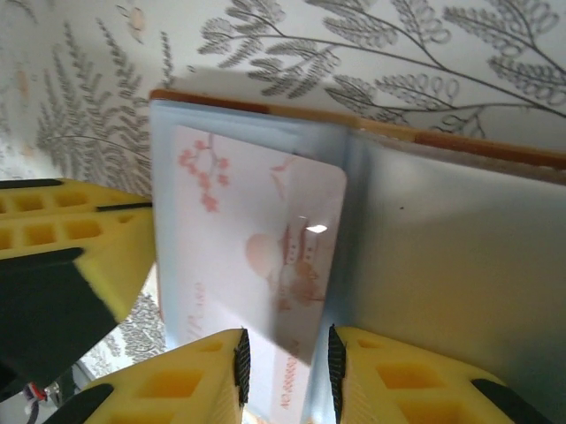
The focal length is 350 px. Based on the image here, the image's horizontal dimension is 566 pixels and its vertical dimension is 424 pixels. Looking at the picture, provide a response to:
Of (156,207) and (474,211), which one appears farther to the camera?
(156,207)

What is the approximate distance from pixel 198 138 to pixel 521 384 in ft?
0.315

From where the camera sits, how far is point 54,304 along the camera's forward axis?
0.104 meters

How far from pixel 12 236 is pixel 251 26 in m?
0.094

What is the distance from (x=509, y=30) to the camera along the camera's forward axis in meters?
0.063

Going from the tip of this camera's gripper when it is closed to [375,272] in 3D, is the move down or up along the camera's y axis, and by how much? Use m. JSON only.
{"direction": "up", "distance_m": 0.021}

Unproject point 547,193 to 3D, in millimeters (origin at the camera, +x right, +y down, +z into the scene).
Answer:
(48, -3, 62)

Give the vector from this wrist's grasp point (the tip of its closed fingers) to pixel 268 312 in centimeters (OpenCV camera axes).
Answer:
(-0.6, -0.8, 0.3)

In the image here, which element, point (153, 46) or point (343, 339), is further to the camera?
point (153, 46)

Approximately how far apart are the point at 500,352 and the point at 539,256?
0.023 meters

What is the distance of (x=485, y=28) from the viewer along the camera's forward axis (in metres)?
0.065

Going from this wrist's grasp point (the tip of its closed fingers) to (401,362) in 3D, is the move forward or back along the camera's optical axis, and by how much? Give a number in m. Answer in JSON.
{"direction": "back", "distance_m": 0.022}

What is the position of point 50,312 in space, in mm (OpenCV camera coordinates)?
(-72, 31, 104)

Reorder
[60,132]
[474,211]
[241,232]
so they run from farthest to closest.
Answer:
[60,132]
[241,232]
[474,211]

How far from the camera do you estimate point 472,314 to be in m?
0.074

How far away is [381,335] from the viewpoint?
88 mm

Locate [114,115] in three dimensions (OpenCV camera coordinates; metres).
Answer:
(-0.075, -0.042, 0.149)

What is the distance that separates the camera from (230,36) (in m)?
0.101

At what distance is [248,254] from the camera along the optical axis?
9.5 centimetres

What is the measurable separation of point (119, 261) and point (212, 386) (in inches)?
2.72

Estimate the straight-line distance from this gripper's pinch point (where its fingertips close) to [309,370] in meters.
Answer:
0.010

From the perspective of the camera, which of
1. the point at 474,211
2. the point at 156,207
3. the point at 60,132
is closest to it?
the point at 474,211

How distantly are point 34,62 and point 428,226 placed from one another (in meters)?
0.215

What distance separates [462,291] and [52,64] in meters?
0.206

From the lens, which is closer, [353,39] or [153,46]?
[353,39]

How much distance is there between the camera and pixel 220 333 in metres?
0.086

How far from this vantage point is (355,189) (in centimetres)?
8.4
